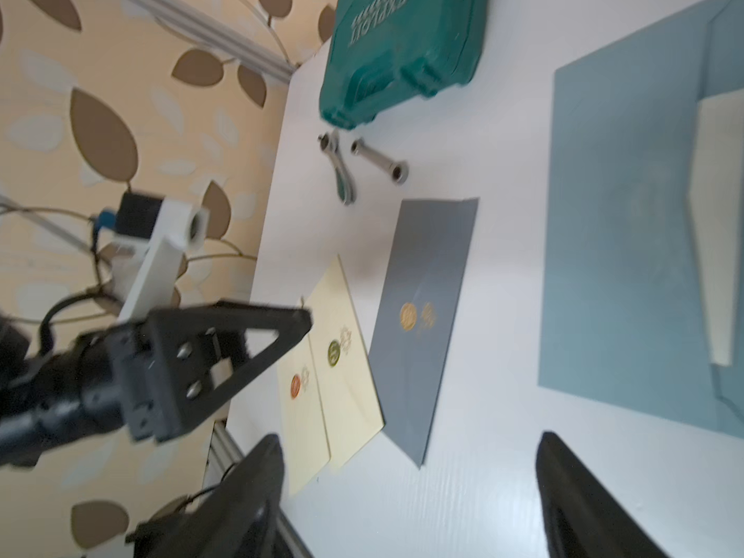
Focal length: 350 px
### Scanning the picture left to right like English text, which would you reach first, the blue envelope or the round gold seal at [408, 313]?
the round gold seal

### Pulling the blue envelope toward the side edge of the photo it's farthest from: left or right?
left

